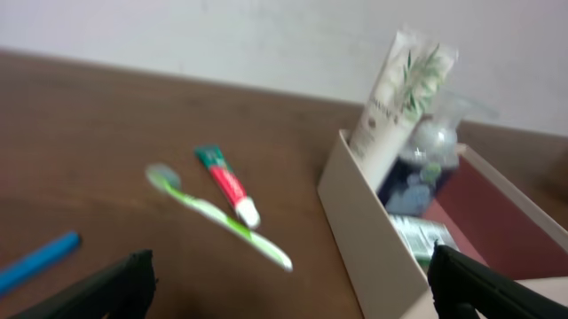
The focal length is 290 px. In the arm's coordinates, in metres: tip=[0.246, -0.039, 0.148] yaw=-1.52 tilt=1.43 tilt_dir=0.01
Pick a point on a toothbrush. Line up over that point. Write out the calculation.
Toothbrush: pixel (162, 176)
Where the gripper would land: below the picture
Error right in the picture ≈ -0.104 m
Error up in the picture ≈ 0.194 m
Picture right, in the arm's axes = (cos(yaw), sin(yaw)) = (cos(-1.52), sin(-1.52)) = (0.051, -0.999)
Picture up, in the arm's axes = (-sin(yaw), cos(yaw)) = (0.999, 0.051)
Move = error right × picture right + error up × picture up = -0.104 × (0.051, -0.999) + 0.194 × (0.999, 0.051) = (0.189, 0.114) m
Target = tip + move = (0.246, -0.039) + (0.189, 0.114) = (0.435, 0.075) m
Distance to move = √(0.189² + 0.114²) = 0.221 m
Lined up to begin with (within 0.02 m)? 0.221 ≥ 0.02, so no
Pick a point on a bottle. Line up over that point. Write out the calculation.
Bottle: pixel (427, 163)
Where the gripper would land: below the picture
Error right in the picture ≈ 0.170 m
Error up in the picture ≈ 0.193 m
Picture right, in the arm's axes = (cos(yaw), sin(yaw)) = (cos(-1.52), sin(-1.52)) = (0.051, -0.999)
Picture up, in the arm's axes = (-sin(yaw), cos(yaw)) = (0.999, 0.051)
Move = error right × picture right + error up × picture up = 0.170 × (0.051, -0.999) + 0.193 × (0.999, 0.051) = (0.201, -0.160) m
Target = tip + move = (0.246, -0.039) + (0.201, -0.160) = (0.447, -0.199) m
Distance to move = √(0.201² + (-0.160)²) = 0.257 m
Lined up to begin with (within 0.02 m)? 0.257 ≥ 0.02, so no
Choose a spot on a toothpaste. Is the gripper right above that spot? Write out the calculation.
Toothpaste: pixel (209, 154)
Where the gripper would land: below the picture
Error right in the picture ≈ -0.064 m
Error up in the picture ≈ 0.249 m
Picture right, in the arm's axes = (cos(yaw), sin(yaw)) = (cos(-1.52), sin(-1.52)) = (0.051, -0.999)
Picture up, in the arm's axes = (-sin(yaw), cos(yaw)) = (0.999, 0.051)
Move = error right × picture right + error up × picture up = -0.064 × (0.051, -0.999) + 0.249 × (0.999, 0.051) = (0.245, 0.077) m
Target = tip + move = (0.246, -0.039) + (0.245, 0.077) = (0.491, 0.038) m
Distance to move = √(0.245² + 0.077²) = 0.257 m
Lined up (within 0.02 m)? 0.257 ≥ 0.02, so no
